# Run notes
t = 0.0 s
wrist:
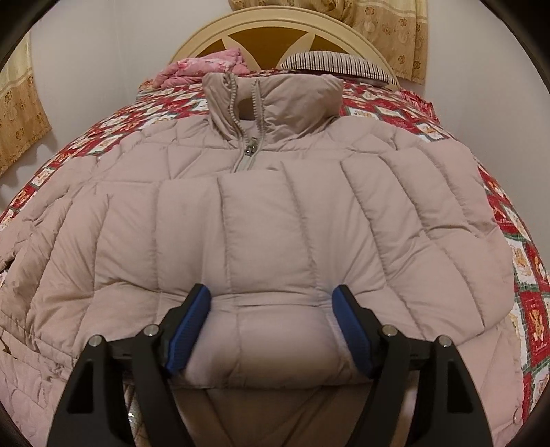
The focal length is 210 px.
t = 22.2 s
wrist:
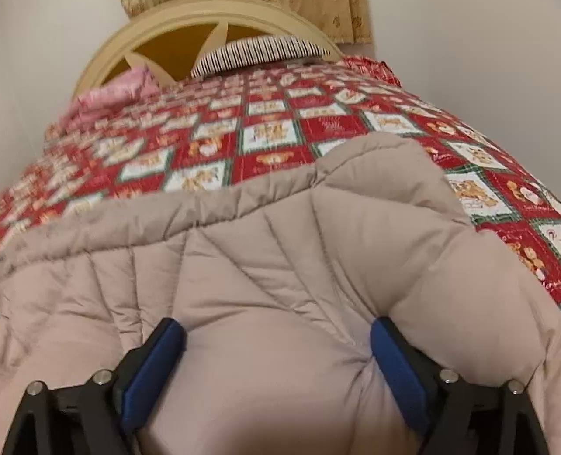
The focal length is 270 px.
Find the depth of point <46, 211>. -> Its depth is about 321 mm.
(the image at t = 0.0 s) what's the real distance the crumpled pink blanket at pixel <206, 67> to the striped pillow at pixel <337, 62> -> roughly 724 mm
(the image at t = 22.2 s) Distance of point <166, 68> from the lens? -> I'd say 1318 mm.
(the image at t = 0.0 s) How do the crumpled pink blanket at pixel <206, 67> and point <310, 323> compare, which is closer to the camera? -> Point <310, 323>.
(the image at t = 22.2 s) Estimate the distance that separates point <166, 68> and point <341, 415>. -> roughly 1776 mm
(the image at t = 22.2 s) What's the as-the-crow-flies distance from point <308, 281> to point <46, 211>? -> About 452 mm, straight-line.
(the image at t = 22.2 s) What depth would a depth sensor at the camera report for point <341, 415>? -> 75 mm, roughly.
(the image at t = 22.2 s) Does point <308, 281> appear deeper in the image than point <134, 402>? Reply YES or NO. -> YES
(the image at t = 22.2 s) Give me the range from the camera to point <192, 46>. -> 1263 mm, roughly.
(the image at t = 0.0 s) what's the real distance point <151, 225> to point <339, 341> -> Close to 129 mm.
